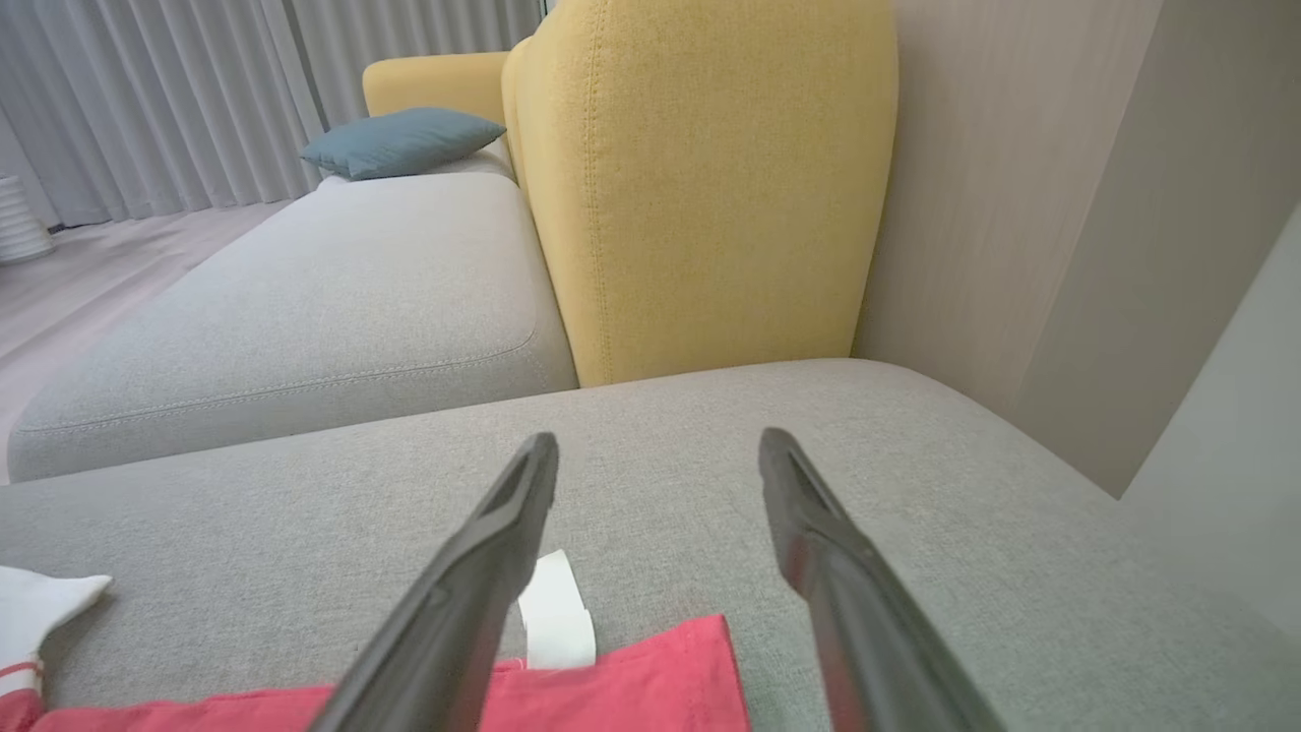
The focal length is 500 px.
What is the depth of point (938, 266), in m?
0.451
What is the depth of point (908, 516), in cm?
25.7
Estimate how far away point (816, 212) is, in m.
0.446
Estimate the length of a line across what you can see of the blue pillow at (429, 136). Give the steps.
Real size: about 55.1 cm
Edges: (312, 162), (495, 123)
Size in pixels = sqrt((495 - 312)^2 + (162 - 123)^2) = 187 px
